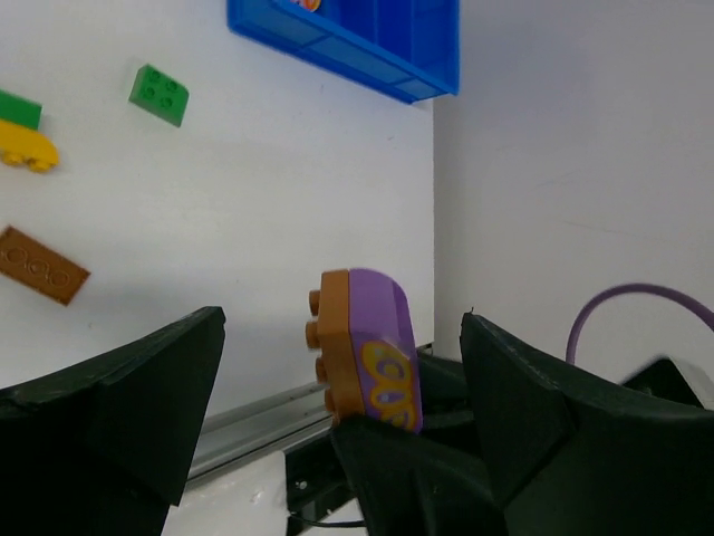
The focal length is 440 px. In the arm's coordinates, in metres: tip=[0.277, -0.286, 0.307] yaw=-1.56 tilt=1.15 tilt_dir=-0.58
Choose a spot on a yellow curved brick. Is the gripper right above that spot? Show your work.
Yellow curved brick: at (23, 145)
Spot straight below the gripper: (339, 320)
Gap right in the picture ≈ -0.025 m
Gap up in the picture ≈ 0.097 m
Picture right, in the arm's axes = (cos(yaw), sin(yaw)) = (cos(-1.56), sin(-1.56)) = (0.011, -1.000)
Picture up, in the arm's axes = (-sin(yaw), cos(yaw)) = (1.000, 0.011)
Move = gap right × picture right + gap up × picture up = -0.025 × (0.011, -1.000) + 0.097 × (1.000, 0.011) = (0.097, 0.026) m
Target = tip + move = (0.277, -0.286) + (0.097, 0.026) = (0.374, -0.260) m
Distance to move = √(0.097² + 0.026²) = 0.100 m
Lined up (within 0.02 m)? 0.100 ≥ 0.02, so no
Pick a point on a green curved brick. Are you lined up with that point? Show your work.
Green curved brick: at (157, 94)
Spot straight below the gripper: (339, 320)
Gap right in the picture ≈ 0.073 m, ignoring height (the point only appears left of the landing spot because of the viewpoint)
Gap up in the picture ≈ 0.162 m
Picture right, in the arm's axes = (cos(yaw), sin(yaw)) = (cos(-1.56), sin(-1.56)) = (0.011, -1.000)
Picture up, in the arm's axes = (-sin(yaw), cos(yaw)) = (1.000, 0.011)
Move = gap right × picture right + gap up × picture up = 0.073 × (0.011, -1.000) + 0.162 × (1.000, 0.011) = (0.163, -0.071) m
Target = tip + move = (0.277, -0.286) + (0.163, -0.071) = (0.440, -0.357) m
Distance to move = √(0.163² + (-0.071)²) = 0.178 m
Lined up (within 0.02 m)? 0.178 ≥ 0.02, so no
